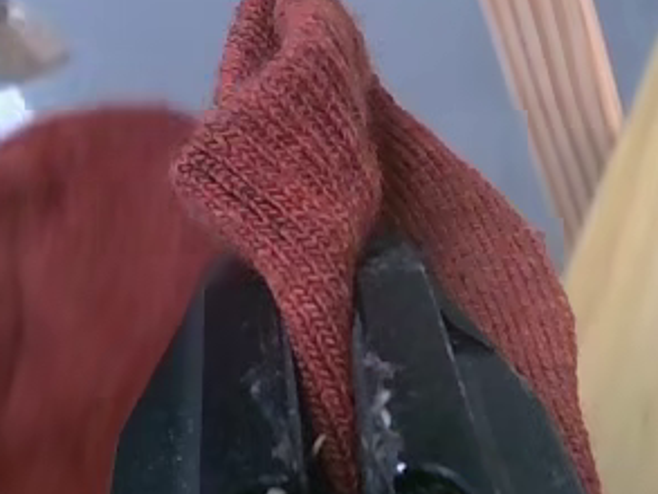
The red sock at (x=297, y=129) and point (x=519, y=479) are 4 cm apart.
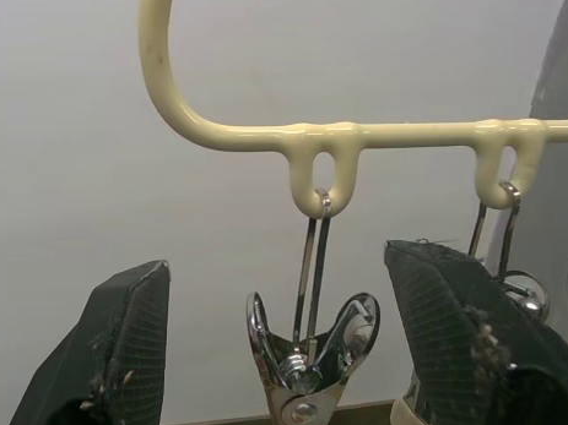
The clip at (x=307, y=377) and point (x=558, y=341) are 8 cm apart.
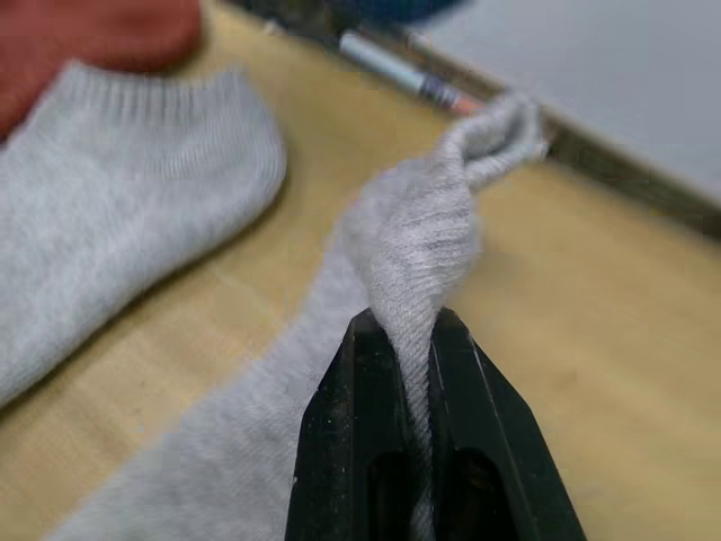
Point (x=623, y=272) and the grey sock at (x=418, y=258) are 10 cm apart.
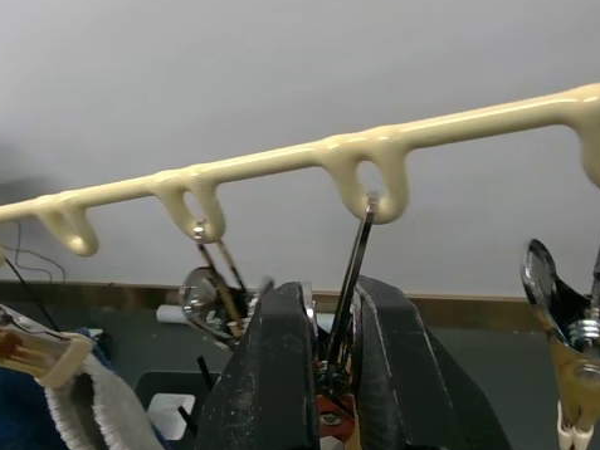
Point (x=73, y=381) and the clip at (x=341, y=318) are 13 cm apart.
